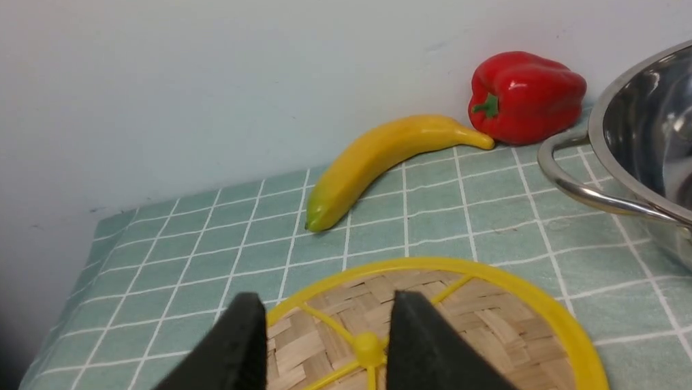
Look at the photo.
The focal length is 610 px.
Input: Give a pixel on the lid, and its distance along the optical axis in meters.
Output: (488, 339), 0.328 metres
